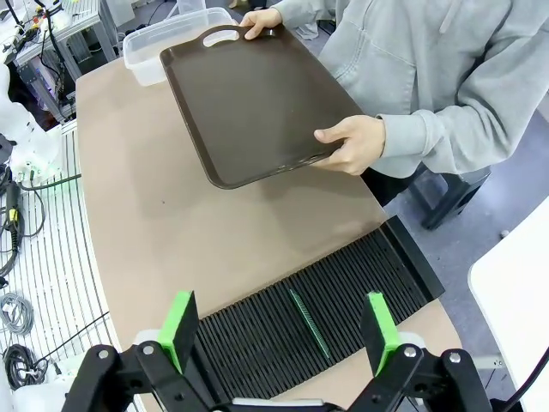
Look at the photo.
How far into the scene is the spot at (485, 21), counting from the camera?
Answer: The scene depth at the spot at (485, 21) is 33.9 cm.
Given the spot at (449, 33) and the spot at (532, 271), return the one farther from the camera.
Answer: Checking the spot at (449, 33) against the spot at (532, 271), the farther from the camera turns out to be the spot at (532, 271).
I need to know if the spot at (414, 160) is closer than 140 cm to the camera.
Answer: yes
What distance separates the spot at (126, 365) from the camera?
Answer: The camera sees the spot at (126, 365) at a depth of 8.4 cm.
Distance, the spot at (414, 160) to the spot at (274, 124)?
Answer: Measured in 3D, the distance from the spot at (414, 160) to the spot at (274, 124) is 31.7 cm.
